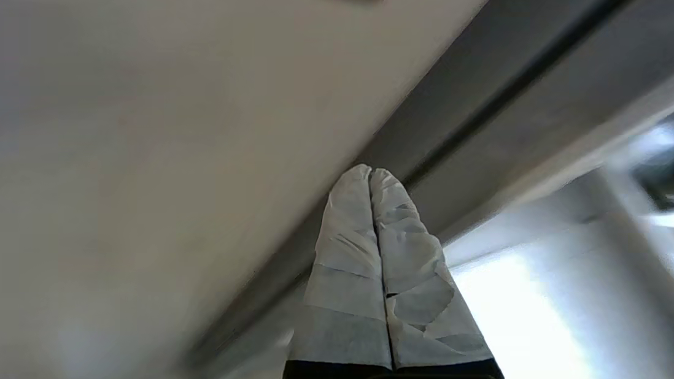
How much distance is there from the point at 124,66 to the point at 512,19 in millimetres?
190

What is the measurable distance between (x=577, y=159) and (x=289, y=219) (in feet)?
0.813

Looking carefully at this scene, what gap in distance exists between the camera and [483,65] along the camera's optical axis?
9.37 inches

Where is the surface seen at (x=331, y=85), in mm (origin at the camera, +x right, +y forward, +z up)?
(-3, 217, 55)

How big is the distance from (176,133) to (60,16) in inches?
3.04

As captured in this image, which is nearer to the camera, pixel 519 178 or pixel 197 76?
pixel 197 76

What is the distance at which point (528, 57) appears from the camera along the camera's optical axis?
8.66 inches

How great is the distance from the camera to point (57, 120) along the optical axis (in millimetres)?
159

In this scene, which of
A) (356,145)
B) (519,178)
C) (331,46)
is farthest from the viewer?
(356,145)

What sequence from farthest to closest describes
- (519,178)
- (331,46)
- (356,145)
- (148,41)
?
(356,145)
(519,178)
(331,46)
(148,41)

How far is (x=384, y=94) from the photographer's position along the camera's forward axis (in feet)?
0.842

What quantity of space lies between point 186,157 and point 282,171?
0.079 metres

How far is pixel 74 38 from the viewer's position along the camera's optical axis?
0.433 feet

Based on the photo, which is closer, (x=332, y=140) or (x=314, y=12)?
(x=314, y=12)

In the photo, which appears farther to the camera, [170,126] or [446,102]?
[446,102]

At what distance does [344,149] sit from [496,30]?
12.6 centimetres

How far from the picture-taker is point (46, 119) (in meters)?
0.156

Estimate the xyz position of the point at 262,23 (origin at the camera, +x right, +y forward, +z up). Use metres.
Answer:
(-0.029, 0.158, 0.064)

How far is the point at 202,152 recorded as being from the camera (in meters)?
0.220

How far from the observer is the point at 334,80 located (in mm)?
214

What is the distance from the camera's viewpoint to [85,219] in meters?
0.226

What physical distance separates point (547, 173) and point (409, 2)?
12.1 cm

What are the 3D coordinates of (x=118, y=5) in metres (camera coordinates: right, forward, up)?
(-0.069, 0.128, 0.058)
